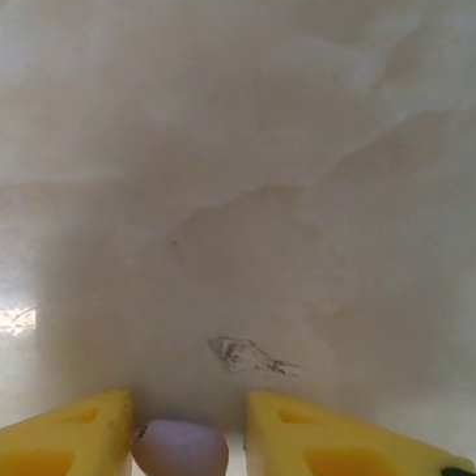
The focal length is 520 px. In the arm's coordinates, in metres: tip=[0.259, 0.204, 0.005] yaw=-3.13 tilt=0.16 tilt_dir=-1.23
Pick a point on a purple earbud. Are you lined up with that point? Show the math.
Purple earbud: pixel (181, 464)
Spot straight below the gripper: (190, 414)
Gap right in the image ≈ -0.001 m
Gap up in the image ≈ -0.002 m
Image right, in the arm's axes = (cos(yaw), sin(yaw)) = (cos(-3.13), sin(-3.13)) = (-1.000, -0.012)
Image up, in the arm's axes = (-sin(yaw), cos(yaw)) = (0.012, -1.000)
Move = gap right × image right + gap up × image up = -0.001 × (-1.000, -0.012) + (-0.002) × (0.012, -1.000) = (0.001, 0.002) m
Target = tip + move = (0.259, 0.204) + (0.001, 0.002) = (0.260, 0.206) m
Length of the move = √(0.001² + 0.002²) = 0.002 m
Lined up (within 0.02 m)? 0.002 < 0.02, so yes
